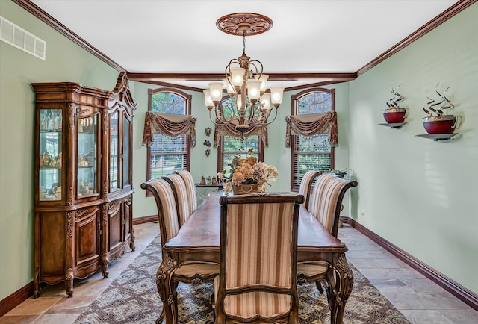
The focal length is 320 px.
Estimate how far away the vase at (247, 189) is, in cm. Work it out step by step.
Edges: (232, 189), (258, 188)
Actual size ≈ 25.7 cm
Size in pixels = √((258 - 232)² + (189 - 188)²) = 26 px
Distance = focal length · actual size / size in pixels = 320 · 25.7 / 26 = 316.3 cm
